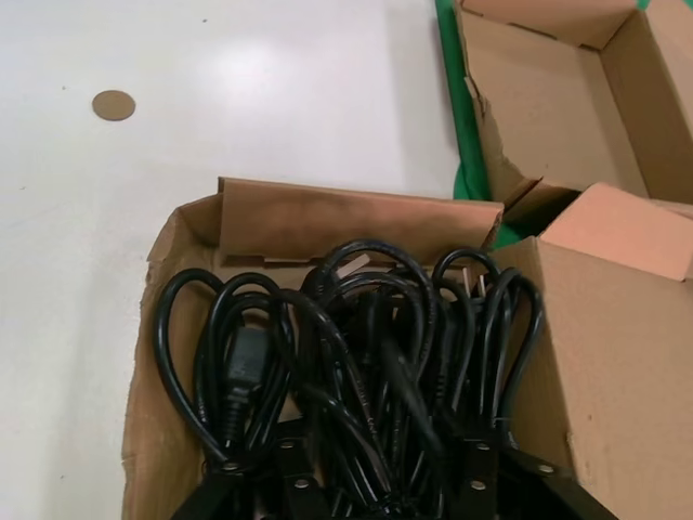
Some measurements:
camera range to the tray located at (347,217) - 24.9 centimeters.
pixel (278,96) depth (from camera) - 32.6 centimeters.
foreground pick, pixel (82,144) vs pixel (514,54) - Pixel (82,144).
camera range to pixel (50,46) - 29.0 centimeters.
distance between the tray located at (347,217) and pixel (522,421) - 16.3 centimeters.
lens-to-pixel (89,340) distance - 22.7 centimeters.
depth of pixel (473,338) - 23.4 centimeters.
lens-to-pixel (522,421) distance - 25.5 centimeters.
